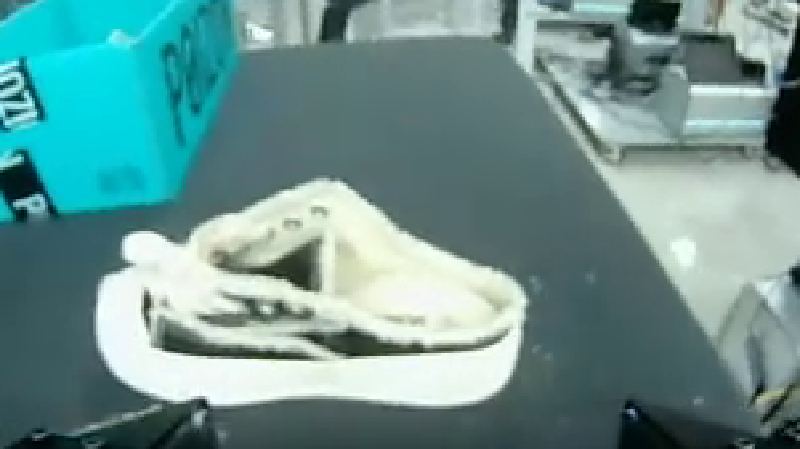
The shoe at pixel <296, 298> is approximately 12.3 centimetres in width.
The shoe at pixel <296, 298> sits 26.2 centimetres from the camera.
